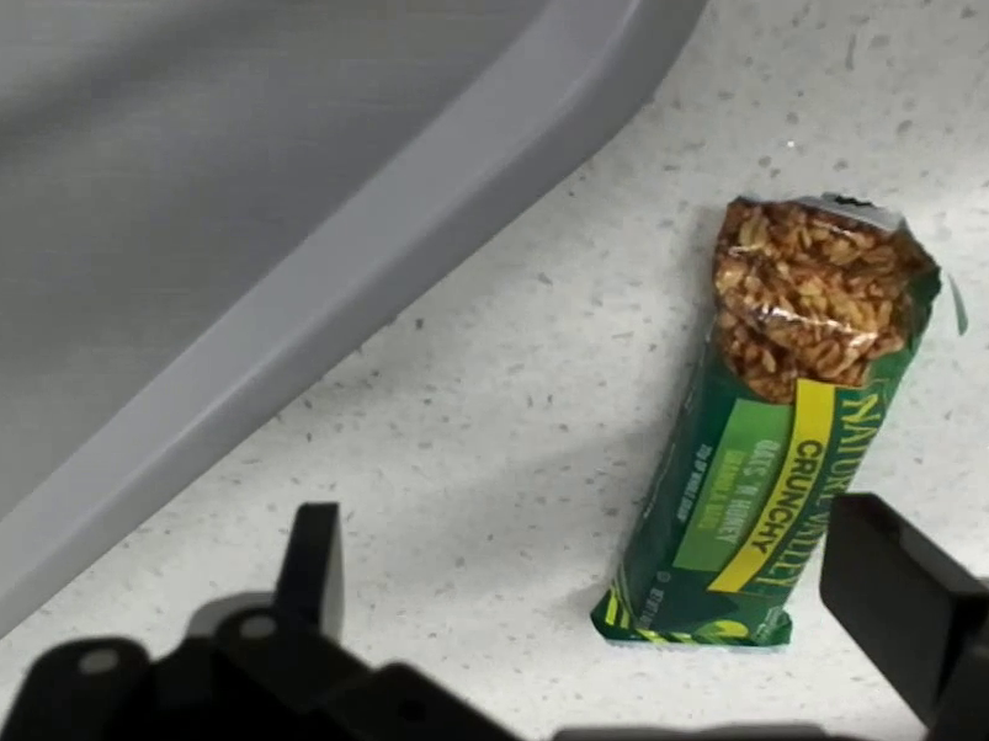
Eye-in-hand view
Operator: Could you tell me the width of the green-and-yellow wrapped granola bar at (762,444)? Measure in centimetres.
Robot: About 4.0 cm
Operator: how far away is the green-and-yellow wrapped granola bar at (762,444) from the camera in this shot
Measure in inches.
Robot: About 7.9 in
